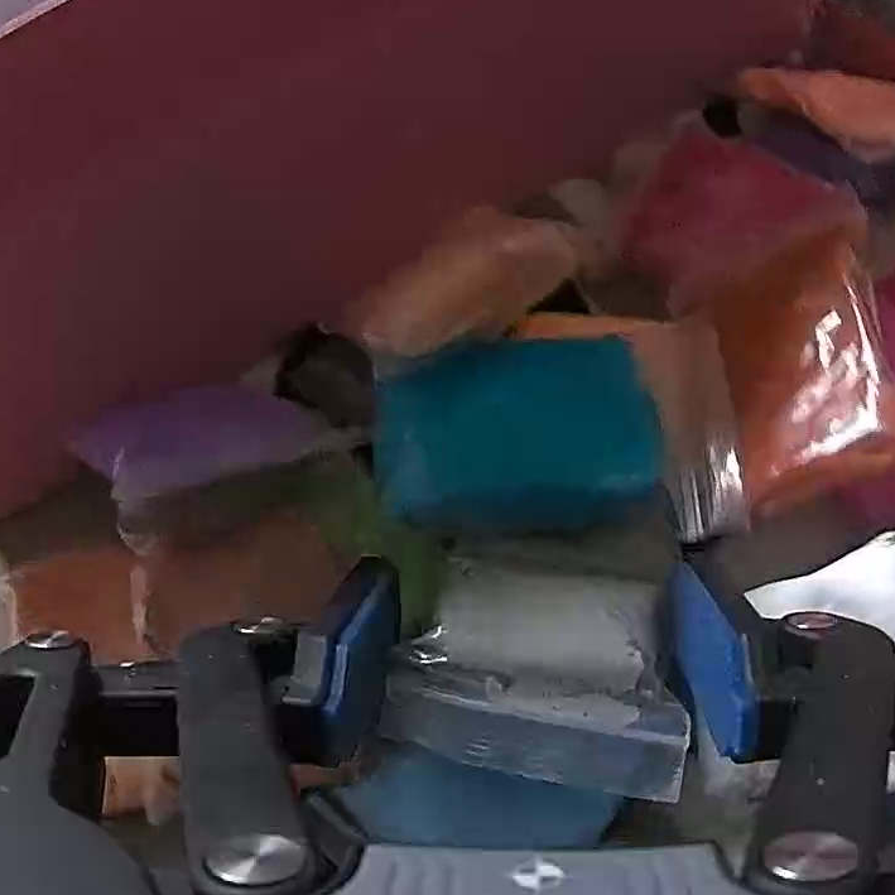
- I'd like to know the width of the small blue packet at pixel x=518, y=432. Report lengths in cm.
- It measures about 5.1 centimetres.
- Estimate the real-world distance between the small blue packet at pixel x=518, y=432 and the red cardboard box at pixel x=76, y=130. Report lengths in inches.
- Estimated: 3.8 inches.
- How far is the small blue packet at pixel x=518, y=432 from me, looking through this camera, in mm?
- It's about 166 millimetres away.
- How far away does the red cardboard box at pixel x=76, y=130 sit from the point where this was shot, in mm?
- Somewhere near 152 millimetres.
